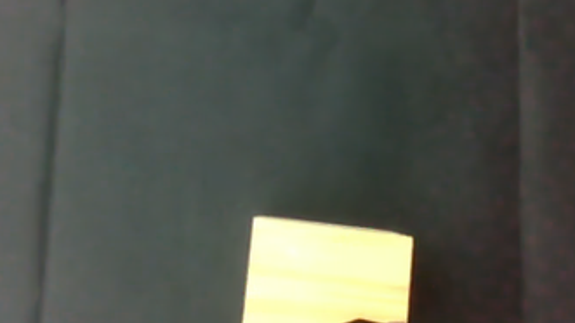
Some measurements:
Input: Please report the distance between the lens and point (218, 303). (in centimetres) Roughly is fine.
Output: 36
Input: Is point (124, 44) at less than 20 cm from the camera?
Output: nope
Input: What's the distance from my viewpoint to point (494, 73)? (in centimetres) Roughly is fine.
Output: 36
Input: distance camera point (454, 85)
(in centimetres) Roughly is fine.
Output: 36
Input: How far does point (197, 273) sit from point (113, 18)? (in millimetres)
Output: 126
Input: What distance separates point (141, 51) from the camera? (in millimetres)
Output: 363
